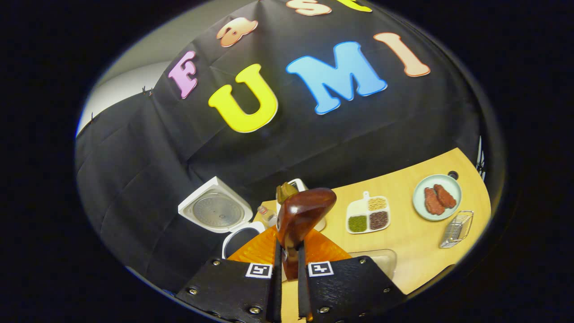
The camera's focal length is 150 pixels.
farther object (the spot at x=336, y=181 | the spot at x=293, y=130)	The spot at x=336, y=181.
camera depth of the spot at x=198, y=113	60 centimetres.
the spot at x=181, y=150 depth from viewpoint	75 centimetres.
